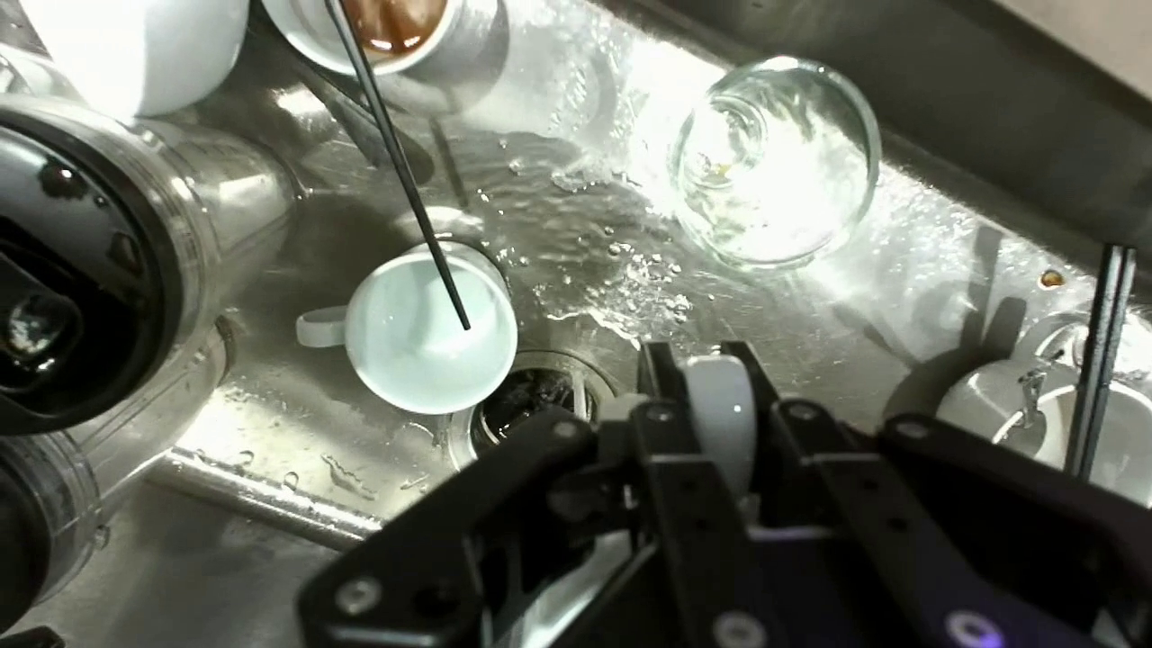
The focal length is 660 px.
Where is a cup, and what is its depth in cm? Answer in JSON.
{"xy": [434, 365], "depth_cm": 39.0}
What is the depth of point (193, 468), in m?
0.42
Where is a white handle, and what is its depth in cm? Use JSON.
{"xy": [321, 322], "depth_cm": 34.2}
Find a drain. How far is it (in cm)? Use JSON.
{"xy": [550, 381], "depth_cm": 43.2}
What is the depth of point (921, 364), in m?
0.43
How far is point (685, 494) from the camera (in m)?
0.09
